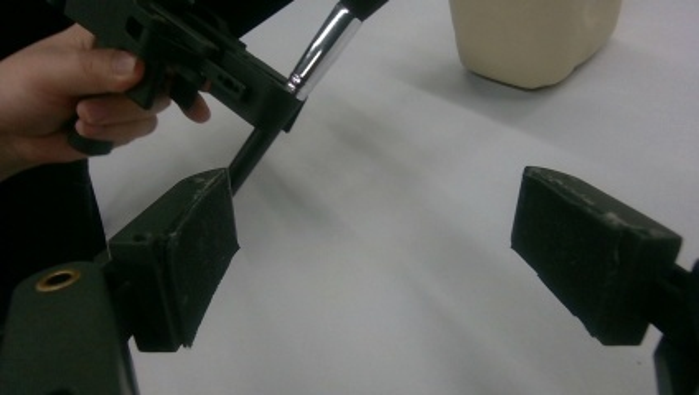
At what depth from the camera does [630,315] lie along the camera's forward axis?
70 millimetres

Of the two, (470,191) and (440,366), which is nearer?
(440,366)

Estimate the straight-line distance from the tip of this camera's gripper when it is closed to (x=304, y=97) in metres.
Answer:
0.089

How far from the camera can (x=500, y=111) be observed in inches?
9.38

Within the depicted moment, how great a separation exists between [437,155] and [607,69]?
0.396ft

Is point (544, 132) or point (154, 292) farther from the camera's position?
point (544, 132)

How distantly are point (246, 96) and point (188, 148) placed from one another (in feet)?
0.711

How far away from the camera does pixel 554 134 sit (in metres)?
0.212

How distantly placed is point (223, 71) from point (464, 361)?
0.170 meters

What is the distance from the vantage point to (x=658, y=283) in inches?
2.63

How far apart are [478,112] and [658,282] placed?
19.5 cm

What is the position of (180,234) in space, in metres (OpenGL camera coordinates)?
(-0.033, -0.007, -0.070)

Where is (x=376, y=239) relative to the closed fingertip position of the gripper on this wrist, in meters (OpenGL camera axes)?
(0.007, -0.018, -0.099)

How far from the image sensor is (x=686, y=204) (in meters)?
0.162

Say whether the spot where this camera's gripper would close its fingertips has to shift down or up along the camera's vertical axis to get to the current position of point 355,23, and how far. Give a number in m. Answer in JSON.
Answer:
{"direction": "up", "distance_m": 0.085}

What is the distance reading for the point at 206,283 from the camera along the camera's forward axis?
0.083 metres

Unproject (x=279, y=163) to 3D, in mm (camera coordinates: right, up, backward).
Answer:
(-56, 27, -289)

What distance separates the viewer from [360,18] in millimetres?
160

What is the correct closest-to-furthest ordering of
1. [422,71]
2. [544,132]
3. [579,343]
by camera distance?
1. [579,343]
2. [544,132]
3. [422,71]

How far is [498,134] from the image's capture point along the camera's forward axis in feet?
0.745

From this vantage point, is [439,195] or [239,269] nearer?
[439,195]

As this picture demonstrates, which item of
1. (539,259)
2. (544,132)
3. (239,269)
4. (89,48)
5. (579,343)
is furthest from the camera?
(239,269)

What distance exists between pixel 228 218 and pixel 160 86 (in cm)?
13.4

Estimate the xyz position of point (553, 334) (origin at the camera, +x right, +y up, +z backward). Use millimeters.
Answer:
(86, -58, -150)

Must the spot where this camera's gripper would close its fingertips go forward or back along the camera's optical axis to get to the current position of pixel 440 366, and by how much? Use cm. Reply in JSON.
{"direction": "forward", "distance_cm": 4.5}

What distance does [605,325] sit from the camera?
0.072 metres

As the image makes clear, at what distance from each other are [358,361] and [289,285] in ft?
0.208
